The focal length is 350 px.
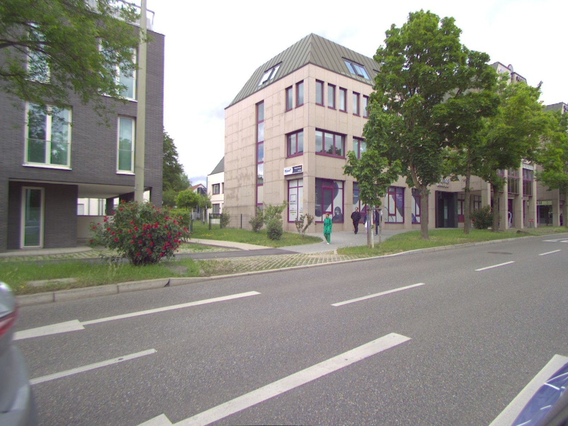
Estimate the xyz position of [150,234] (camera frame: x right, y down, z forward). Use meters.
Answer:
(-3.26, 0.50, 8.50)

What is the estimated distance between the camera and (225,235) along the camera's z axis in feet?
70.6

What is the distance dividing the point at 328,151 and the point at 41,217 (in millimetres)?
18168

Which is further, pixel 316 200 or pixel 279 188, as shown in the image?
pixel 279 188

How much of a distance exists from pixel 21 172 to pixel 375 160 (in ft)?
47.5

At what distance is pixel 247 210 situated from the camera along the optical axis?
29585 mm

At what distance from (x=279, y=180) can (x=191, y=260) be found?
55.0ft

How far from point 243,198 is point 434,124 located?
1668 centimetres

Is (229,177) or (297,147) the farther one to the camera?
(229,177)

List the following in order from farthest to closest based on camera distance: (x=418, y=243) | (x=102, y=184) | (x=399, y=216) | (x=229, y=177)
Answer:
(x=229, y=177)
(x=399, y=216)
(x=102, y=184)
(x=418, y=243)

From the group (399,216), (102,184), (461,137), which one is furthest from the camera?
(399,216)

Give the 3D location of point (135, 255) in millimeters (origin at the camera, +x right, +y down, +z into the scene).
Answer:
(-3507, 972, 8247)

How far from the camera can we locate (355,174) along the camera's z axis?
14.7 meters

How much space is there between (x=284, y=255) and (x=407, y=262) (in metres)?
4.33

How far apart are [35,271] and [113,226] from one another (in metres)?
1.83

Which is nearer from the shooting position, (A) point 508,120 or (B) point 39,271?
(B) point 39,271

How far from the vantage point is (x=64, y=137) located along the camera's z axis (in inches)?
602

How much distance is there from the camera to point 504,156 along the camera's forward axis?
2563 centimetres

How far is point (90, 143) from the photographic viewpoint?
51.0 feet

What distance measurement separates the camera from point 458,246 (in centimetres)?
1578

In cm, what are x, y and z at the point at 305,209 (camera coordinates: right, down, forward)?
(145, -23, 2366)

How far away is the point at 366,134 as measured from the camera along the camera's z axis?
49.3 ft

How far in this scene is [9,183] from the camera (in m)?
14.9
